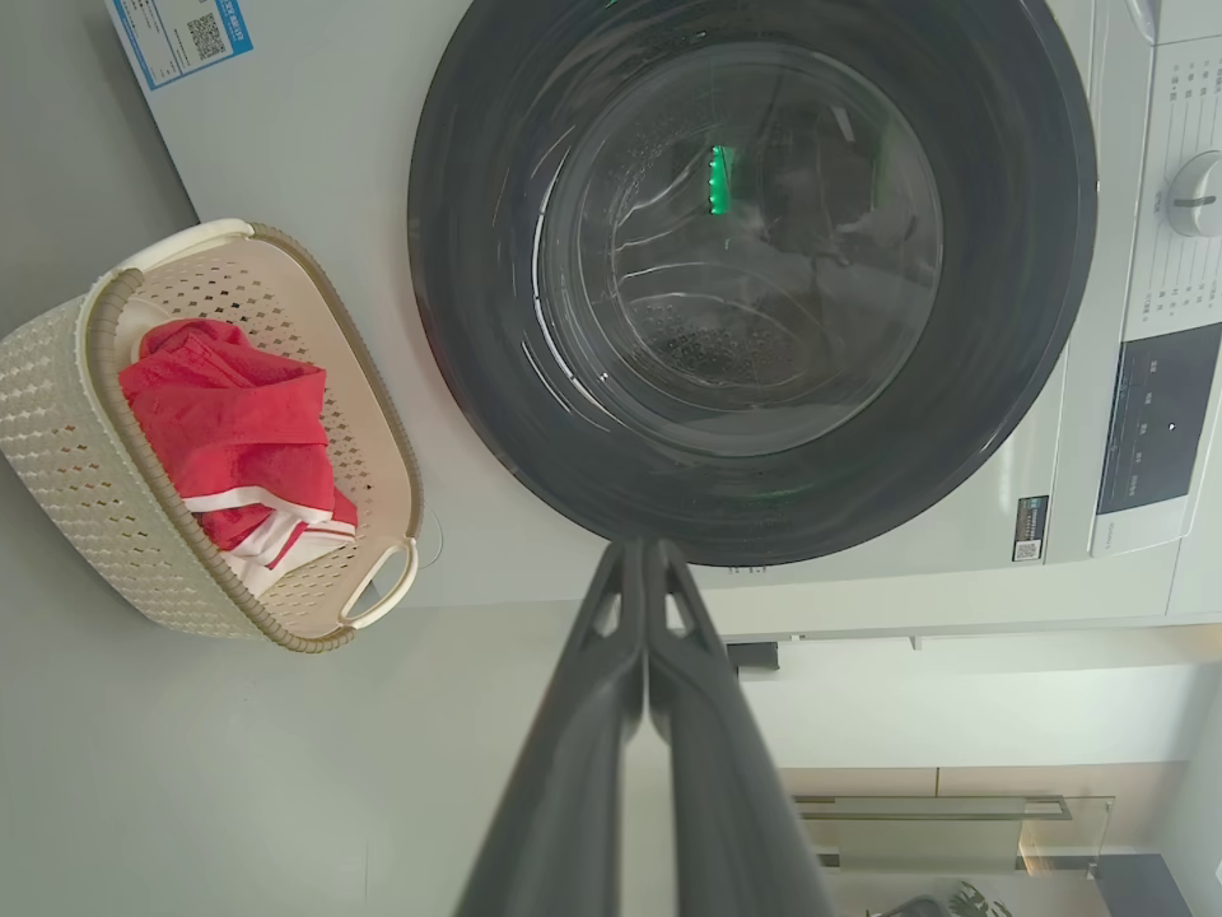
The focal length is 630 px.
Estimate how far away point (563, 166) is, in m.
0.458
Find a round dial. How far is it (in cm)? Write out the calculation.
Position in the image: (1212, 194)
Endpoints: (1209, 237), (1215, 151)
Span in pixels = √((1215 − 1209)² + (237 − 151)²) = 86 px
Actual span ≈ 5.7 cm
Distance from the camera = focal length × actual span / span in pixels = 630 × 5.7 / 86 = 41.8 cm
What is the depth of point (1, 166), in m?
0.375
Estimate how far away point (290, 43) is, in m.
0.442
